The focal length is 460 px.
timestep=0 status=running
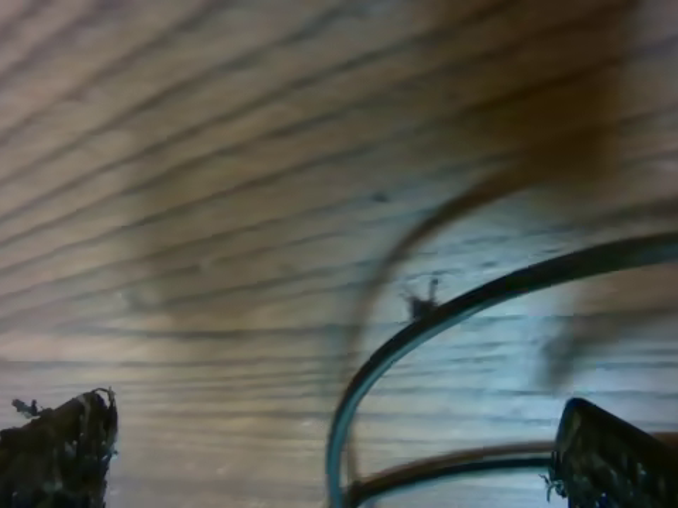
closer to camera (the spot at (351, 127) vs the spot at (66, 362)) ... the spot at (351, 127)
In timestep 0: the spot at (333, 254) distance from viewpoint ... 9.7 cm
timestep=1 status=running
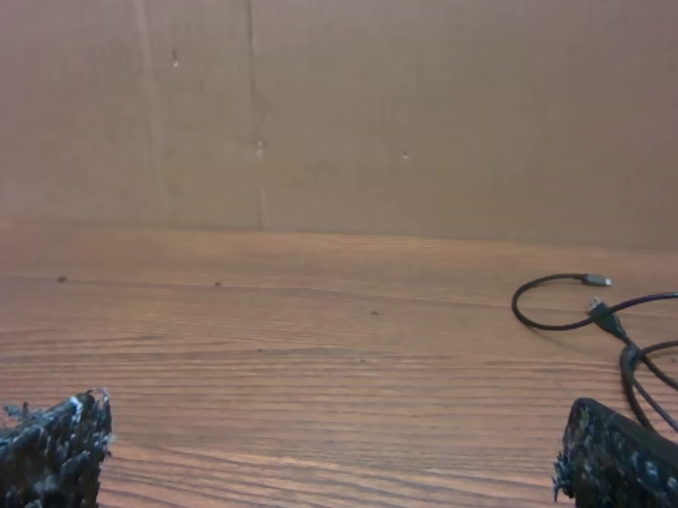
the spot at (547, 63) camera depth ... 51.4 cm
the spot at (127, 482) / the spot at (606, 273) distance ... 50.7 cm
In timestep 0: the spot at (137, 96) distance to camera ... 8.8 cm
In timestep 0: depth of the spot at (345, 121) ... 8.1 cm
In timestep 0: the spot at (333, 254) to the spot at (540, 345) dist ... 4.8 cm
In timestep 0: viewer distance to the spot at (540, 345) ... 9.7 cm
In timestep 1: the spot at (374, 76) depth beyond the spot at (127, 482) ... 25.7 cm
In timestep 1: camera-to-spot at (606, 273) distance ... 51.5 cm
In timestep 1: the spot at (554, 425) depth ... 32.1 cm
